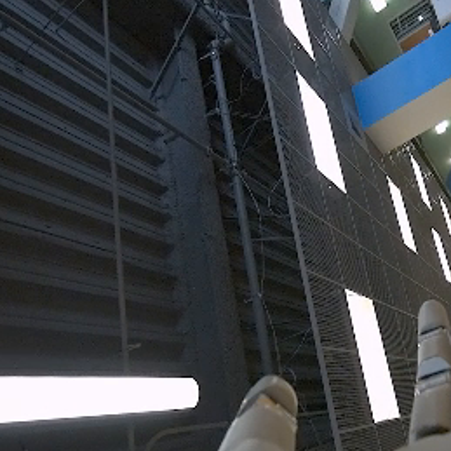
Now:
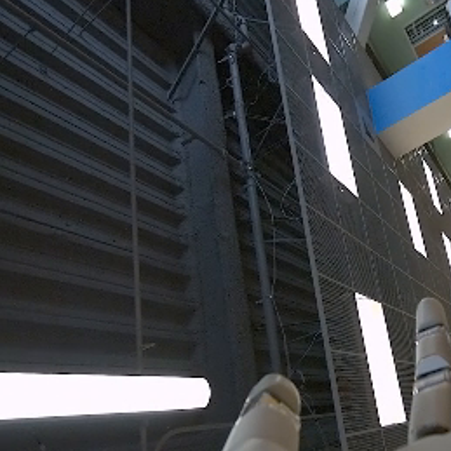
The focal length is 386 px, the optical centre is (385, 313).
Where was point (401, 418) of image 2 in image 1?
[395, 414]
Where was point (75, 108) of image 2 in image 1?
[53, 107]
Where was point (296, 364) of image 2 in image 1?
[287, 363]
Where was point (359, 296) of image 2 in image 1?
[349, 293]
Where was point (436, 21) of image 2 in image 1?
[420, 16]
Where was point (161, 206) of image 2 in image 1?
[144, 206]
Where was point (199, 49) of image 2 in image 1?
[180, 46]
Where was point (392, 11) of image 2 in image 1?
[376, 6]
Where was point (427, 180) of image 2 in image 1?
[415, 174]
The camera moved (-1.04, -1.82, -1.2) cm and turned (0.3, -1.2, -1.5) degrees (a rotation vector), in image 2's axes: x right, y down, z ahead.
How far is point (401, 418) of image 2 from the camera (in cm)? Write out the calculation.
Match in image 1: (395, 414)
Lens distortion: small, but non-square pixels can throw off triangulation
Depth: about 338.7 cm
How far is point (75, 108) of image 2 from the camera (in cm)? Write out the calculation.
Match in image 1: (53, 107)
Lens distortion: small, but non-square pixels can throw off triangulation
Depth: about 220.5 cm
